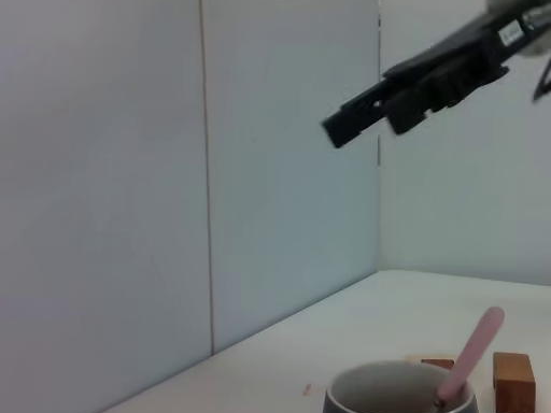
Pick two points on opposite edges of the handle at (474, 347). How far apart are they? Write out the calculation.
Physical size ≈ 6.7 cm
Endpoints: (438, 408), (499, 308)
Size in the image = √((499 − 438)² + (408 − 308)²) = 117 px
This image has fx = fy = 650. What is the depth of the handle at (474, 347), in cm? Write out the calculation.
Distance = focal length × physical size ÷ size in the image = 650 × 6.7 ÷ 117 = 37.2 cm
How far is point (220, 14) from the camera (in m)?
0.683
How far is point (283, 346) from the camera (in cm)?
71.6
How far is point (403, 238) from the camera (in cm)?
107.1
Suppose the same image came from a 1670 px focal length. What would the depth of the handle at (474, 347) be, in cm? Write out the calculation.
Distance = focal length × physical size ÷ size in the image = 1670 × 6.7 ÷ 117 = 95.6 cm
